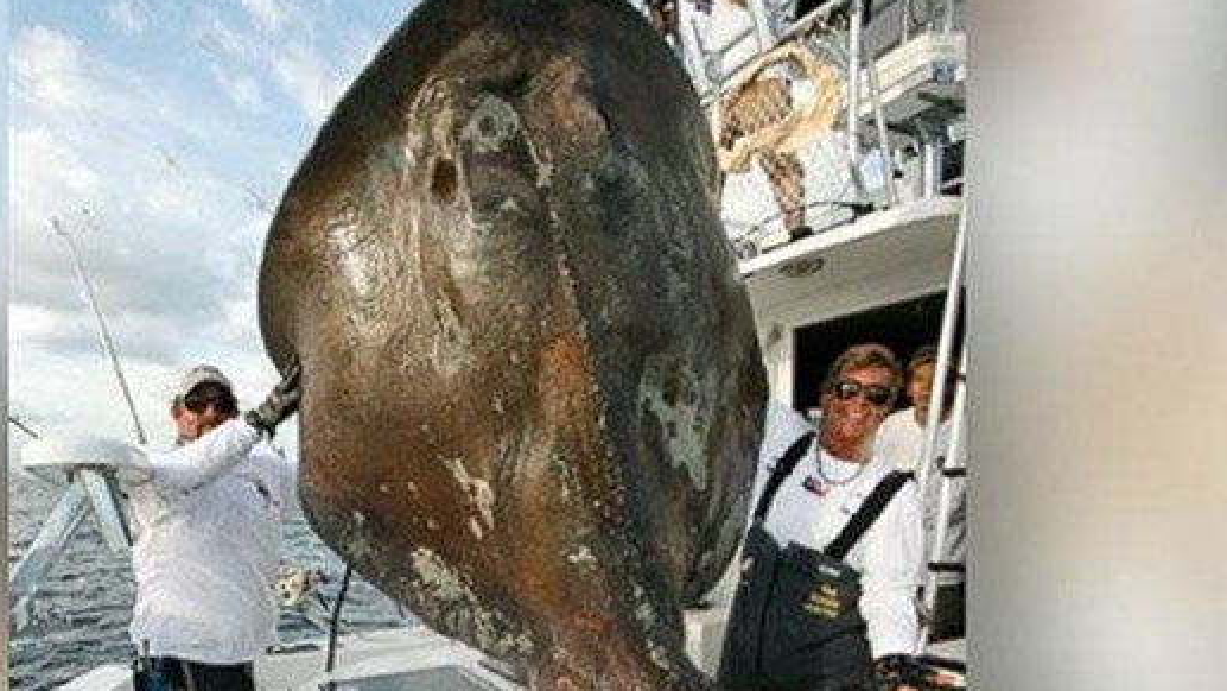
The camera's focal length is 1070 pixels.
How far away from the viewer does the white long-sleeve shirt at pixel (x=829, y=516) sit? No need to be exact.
approximately 8 feet
